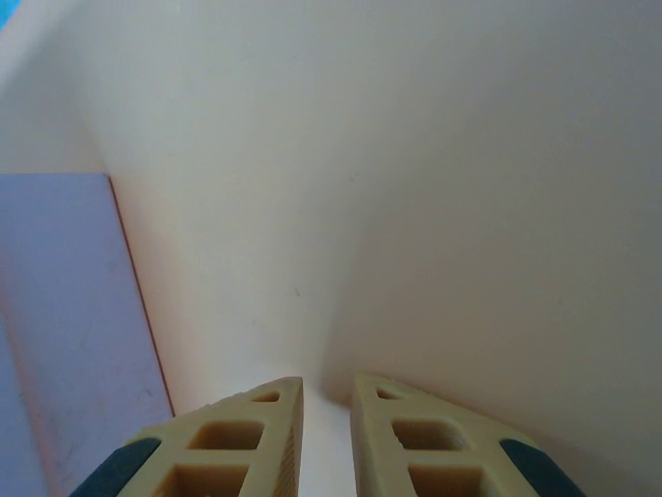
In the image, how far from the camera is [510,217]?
0.223 feet

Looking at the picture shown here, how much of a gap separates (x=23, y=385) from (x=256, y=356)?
5.9 cm

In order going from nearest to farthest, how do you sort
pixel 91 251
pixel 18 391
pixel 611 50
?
pixel 611 50 < pixel 18 391 < pixel 91 251

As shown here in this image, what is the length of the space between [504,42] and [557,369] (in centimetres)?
5.4

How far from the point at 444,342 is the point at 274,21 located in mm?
76

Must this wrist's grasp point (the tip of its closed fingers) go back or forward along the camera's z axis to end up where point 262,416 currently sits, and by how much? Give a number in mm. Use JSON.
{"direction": "back", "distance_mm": 22}

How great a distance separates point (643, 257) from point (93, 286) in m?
0.134

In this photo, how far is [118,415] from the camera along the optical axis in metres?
0.123

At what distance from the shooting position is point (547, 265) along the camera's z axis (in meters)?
0.066

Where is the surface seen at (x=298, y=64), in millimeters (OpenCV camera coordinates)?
(-6, -38, 86)

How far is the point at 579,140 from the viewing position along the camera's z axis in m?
0.061

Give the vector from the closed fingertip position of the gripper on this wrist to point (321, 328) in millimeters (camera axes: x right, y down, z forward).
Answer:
(-2, -15, 1)

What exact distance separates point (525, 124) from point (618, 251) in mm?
24

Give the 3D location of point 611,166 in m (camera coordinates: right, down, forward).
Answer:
(0.041, -0.012, 0.059)

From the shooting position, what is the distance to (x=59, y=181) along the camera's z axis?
0.394 feet

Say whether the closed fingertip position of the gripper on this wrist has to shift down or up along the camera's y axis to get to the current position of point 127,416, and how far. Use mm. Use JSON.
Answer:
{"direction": "down", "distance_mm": 19}

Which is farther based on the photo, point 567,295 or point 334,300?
point 334,300

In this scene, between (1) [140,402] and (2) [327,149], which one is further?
(1) [140,402]

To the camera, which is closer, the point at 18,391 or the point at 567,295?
the point at 567,295

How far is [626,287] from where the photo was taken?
0.060 meters

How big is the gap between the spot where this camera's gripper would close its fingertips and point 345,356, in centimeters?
0.9

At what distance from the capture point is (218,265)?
0.111 meters

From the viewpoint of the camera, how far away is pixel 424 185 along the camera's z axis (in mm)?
75

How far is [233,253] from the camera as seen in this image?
10.7cm

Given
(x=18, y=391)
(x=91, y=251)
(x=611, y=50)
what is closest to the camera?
(x=611, y=50)

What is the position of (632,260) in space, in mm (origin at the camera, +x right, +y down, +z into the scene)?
(45, 2, 59)

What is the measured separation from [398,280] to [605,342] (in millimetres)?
36
